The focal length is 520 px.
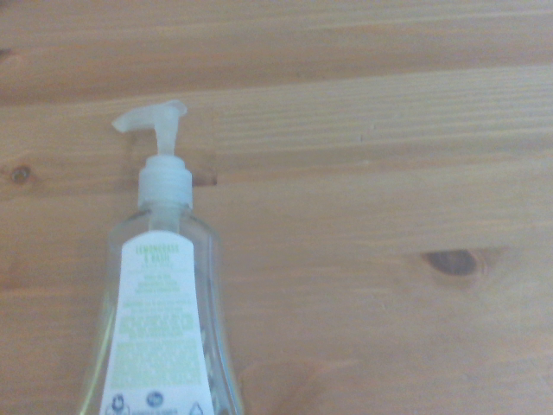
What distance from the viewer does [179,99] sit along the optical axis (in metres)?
0.303

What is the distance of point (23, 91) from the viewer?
0.303 m

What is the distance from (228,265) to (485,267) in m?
0.133

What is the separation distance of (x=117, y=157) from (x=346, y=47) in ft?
0.491

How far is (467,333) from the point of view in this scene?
263mm

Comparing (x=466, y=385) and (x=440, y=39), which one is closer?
(x=466, y=385)

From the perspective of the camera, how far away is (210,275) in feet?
0.875

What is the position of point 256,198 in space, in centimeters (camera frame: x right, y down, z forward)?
(-1.0, -0.8, 28.5)

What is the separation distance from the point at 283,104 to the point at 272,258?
9.2 cm

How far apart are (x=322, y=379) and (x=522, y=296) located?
4.36 inches

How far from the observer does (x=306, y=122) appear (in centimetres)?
30.0

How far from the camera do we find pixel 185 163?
0.291 m

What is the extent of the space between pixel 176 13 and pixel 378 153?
150mm

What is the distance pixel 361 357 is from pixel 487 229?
3.81 inches

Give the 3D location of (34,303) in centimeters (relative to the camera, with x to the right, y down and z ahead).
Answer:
(-12.1, 4.5, 26.5)

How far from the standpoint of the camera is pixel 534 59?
31.4 cm

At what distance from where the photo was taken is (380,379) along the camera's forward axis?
25.5 cm

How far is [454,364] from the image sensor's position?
258 millimetres

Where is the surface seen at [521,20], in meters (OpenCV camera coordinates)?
(0.152, -0.119, 0.324)
